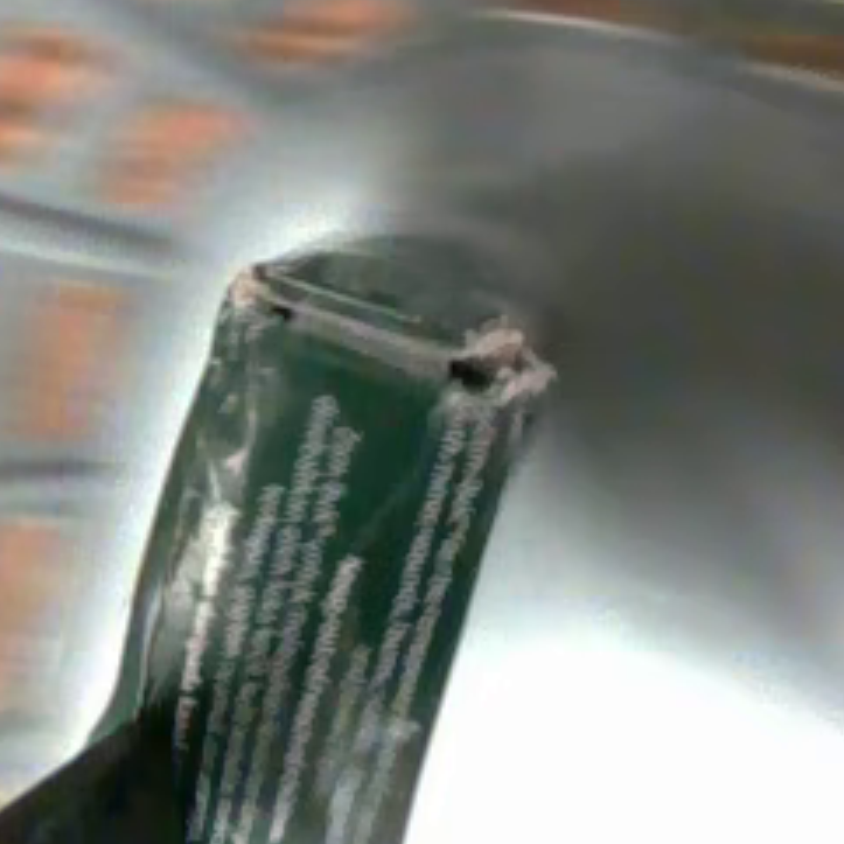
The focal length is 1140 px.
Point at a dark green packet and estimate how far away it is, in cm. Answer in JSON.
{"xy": [379, 379], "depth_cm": 8.5}
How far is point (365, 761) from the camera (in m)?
0.088
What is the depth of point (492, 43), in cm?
13.4
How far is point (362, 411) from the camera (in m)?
0.085
